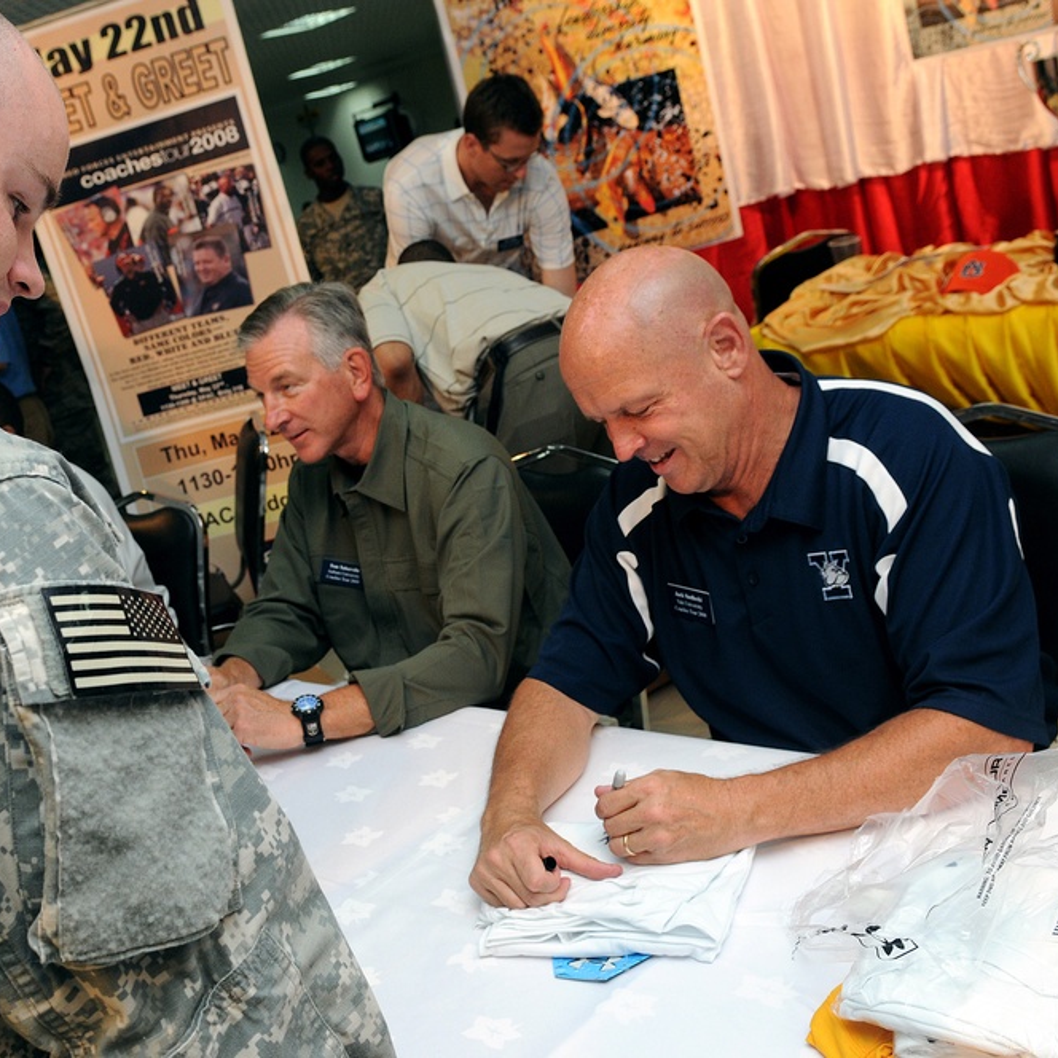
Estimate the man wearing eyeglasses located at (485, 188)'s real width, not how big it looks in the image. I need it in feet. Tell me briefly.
Approximately 1.8 feet.
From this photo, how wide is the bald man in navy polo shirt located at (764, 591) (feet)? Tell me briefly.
Somewhere near 1.8 feet.
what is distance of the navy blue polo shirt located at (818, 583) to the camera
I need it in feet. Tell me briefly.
The depth is 7.2 feet.
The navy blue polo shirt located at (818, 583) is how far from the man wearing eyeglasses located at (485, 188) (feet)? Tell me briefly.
Just about 9.1 feet.
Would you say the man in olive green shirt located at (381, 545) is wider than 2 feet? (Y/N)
N
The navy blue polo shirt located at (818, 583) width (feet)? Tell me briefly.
Looks like 1.8 feet.
